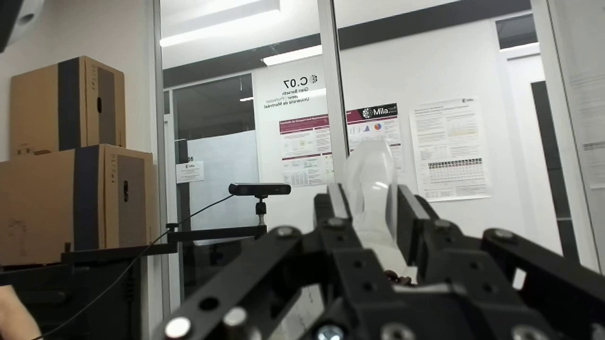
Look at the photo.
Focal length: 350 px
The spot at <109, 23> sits 2.4 m from the camera.
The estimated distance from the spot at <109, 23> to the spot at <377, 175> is 2.8 m.
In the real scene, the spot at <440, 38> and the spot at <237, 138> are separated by 1.9 m, point to point.
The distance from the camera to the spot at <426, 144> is 2.8 m.
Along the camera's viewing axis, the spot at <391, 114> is 2.8 m out.
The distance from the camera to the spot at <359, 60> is 2.9 m.
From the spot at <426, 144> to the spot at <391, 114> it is 0.4 m.
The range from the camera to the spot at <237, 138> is 3.2 m.
